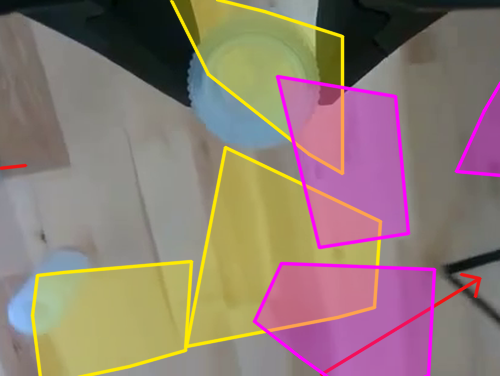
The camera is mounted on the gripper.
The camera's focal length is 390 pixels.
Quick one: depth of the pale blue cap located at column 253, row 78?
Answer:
0.086 m
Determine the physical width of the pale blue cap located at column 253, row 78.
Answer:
0.030 m
